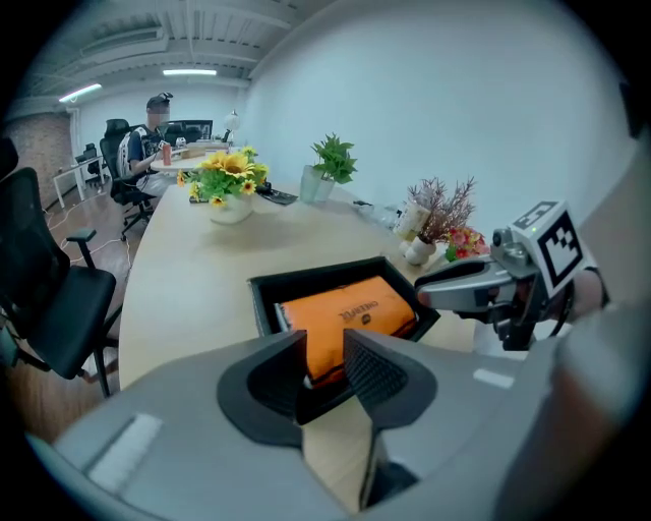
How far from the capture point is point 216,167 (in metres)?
0.26

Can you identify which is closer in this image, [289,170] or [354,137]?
[354,137]

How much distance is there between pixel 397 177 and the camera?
784 millimetres

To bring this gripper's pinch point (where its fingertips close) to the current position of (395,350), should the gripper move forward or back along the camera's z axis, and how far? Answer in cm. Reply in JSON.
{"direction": "back", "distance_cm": 3.9}

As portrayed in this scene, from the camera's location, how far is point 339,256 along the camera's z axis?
14.89 inches

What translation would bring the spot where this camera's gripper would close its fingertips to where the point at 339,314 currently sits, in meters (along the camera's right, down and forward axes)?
(0.007, 0.005, 0.040)

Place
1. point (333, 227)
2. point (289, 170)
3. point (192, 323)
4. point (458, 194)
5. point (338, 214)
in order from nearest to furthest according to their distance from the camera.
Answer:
1. point (192, 323)
2. point (458, 194)
3. point (333, 227)
4. point (338, 214)
5. point (289, 170)

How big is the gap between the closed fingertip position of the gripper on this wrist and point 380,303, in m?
0.09

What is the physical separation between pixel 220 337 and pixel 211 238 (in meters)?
0.23

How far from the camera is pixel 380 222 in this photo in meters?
0.65

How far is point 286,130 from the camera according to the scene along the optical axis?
1.60 meters

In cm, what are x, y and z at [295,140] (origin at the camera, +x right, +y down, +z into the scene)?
(-33.3, -133.6, 148.7)

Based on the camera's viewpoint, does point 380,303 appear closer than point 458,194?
Yes

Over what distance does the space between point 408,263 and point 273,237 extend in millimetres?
409

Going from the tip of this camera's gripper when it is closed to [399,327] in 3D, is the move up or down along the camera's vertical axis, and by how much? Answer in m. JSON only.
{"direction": "down", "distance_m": 0.027}

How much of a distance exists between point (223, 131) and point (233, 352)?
500.1cm

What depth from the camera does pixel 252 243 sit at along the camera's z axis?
0.33 m

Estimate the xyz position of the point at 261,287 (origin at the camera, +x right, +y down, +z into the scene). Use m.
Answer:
(-0.062, 0.030, 0.144)

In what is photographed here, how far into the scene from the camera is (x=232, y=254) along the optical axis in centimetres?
28.2

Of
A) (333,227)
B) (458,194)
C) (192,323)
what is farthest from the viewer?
(333,227)

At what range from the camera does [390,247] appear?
0.50 metres

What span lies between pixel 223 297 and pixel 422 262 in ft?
1.74

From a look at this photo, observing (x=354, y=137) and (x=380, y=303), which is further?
(x=354, y=137)

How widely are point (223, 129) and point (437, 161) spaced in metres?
4.80

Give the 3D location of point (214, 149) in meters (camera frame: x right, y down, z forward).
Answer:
(-1.794, -1.765, 1.850)

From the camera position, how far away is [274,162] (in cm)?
199.7

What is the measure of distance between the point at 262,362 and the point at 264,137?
3069 millimetres
